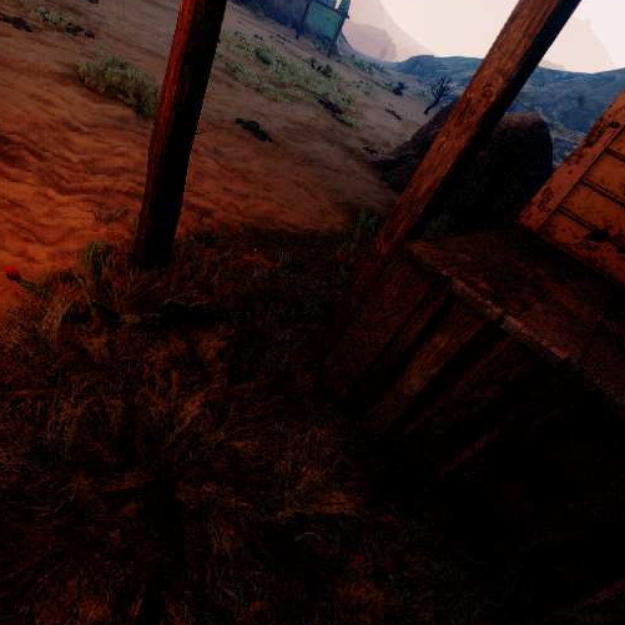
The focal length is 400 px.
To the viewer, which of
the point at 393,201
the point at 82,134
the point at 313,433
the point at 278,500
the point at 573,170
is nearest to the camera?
the point at 278,500

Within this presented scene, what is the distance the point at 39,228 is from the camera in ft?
7.75

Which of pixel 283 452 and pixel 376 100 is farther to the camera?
pixel 376 100

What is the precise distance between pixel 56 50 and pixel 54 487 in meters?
5.99

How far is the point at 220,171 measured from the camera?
4.30 meters

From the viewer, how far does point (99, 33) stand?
6658mm

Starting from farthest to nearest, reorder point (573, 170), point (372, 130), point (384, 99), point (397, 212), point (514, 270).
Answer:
point (384, 99) > point (372, 130) > point (573, 170) > point (514, 270) > point (397, 212)

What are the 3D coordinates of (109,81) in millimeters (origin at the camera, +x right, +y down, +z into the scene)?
(-2346, -2632, 4633)

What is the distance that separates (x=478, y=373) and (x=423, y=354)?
254mm

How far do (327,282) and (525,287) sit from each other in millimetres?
1671

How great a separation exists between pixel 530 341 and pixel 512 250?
3.67 feet

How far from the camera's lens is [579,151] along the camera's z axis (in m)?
3.01

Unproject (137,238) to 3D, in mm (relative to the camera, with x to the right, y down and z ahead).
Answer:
(-1054, -436, 2366)

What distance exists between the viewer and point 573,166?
9.96ft

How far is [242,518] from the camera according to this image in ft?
4.36

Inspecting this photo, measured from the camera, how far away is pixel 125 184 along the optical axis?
3171 millimetres

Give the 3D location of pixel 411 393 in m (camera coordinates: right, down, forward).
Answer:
(0.48, 0.41, 1.99)

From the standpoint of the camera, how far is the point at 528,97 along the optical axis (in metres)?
37.3

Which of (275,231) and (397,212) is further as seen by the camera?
(275,231)

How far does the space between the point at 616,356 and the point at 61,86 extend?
527 cm

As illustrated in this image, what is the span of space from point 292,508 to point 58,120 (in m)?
3.93

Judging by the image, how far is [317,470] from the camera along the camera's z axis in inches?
57.9

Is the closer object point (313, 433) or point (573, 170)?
point (313, 433)
